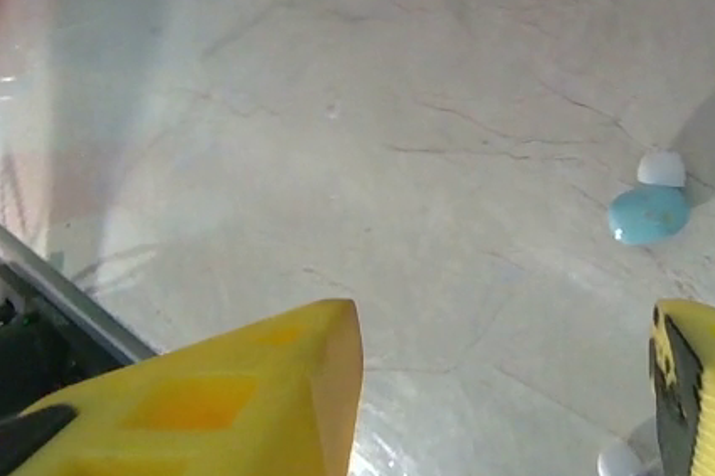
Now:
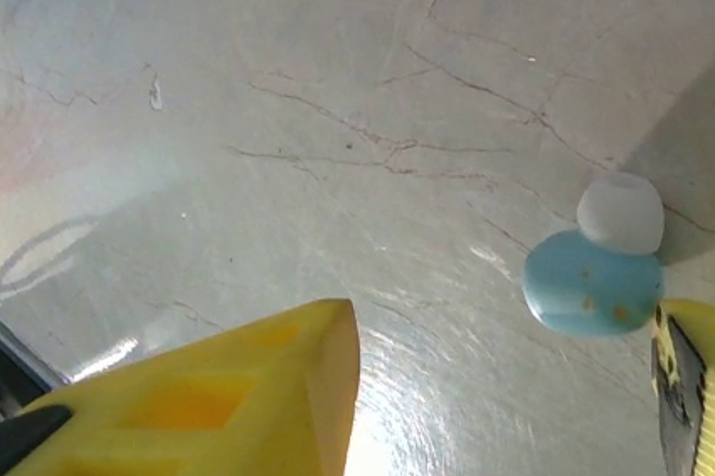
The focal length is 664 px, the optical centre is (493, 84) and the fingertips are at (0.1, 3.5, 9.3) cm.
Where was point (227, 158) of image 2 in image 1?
[384, 153]
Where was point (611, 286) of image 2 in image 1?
[661, 204]
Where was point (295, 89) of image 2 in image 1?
[450, 105]
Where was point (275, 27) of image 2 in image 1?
[444, 65]
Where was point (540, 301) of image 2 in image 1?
[619, 222]
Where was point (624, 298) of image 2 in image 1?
[668, 208]
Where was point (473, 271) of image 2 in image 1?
[560, 222]
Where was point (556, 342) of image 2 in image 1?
[623, 256]
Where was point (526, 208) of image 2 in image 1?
[601, 177]
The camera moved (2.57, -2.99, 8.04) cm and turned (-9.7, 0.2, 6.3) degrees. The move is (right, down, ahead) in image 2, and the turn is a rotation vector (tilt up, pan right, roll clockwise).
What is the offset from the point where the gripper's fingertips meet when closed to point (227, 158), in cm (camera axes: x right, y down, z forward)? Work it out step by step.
In image 1: (384, 153)
Lens distortion: small
With the camera's turn undone = (384, 153) rotated by (9.7, -0.2, -6.3) degrees = (384, 52)
Shift in x = 384 - 227 = 157 px
Pixels from centre = 384 - 493 = -109 px
Depth = (focal length * move right - pixels from centre * move ahead) / shift = (664 * 2.57 - (-109) * 8.04) / 157 = (1706.48 - (-876.36)) / 157 = 2582.84 / 157 = 16.5 cm
Right of the camera = (x - centre x) * depth / focal length = (227 - 493) * 16.5 / 664 = -6.6 cm
Down from the camera = (y - centre y) * depth / focal length = (158 - 84) * 16.5 / 664 = 1.8 cm
From the fingertips = (right, down, depth) - fingertips = (-6.6, 1.8, 16.5) - (0.1, 3.5, 9.3) = (-6.7, -1.7, 7.2) cm
Is that point where the fingertips would close? no
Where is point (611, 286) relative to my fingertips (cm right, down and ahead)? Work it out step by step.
In image 1: (661, 204)
Lens distortion: small
With the camera's turn undone = (661, 204) rotated by (9.7, -0.2, -6.3) degrees = (662, 72)
Shift in y = 72 - 286 = -214 px
Pixels from centre = 72 - 84 = -12 px
Depth = (focal length * move down - pixels from centre * move ahead) / shift = (664 * (-2.99) - (-12) * 8.04) / (-214) = (-1985.36 - (-96.48)) / (-214) = -1888.88 / (-214) = 8.8 cm
Right of the camera = (x - centre x) * depth / focal length = (611 - 493) * 8.8 / 664 = 1.6 cm
Down from the camera = (y - centre y) * depth / focal length = (286 - 84) * 8.8 / 664 = 2.7 cm
From the fingertips = (right, down, depth) - fingertips = (1.6, 2.7, 8.8) - (0.1, 3.5, 9.3) = (1.5, -0.8, -0.5) cm
Is that point where the fingertips would close? yes
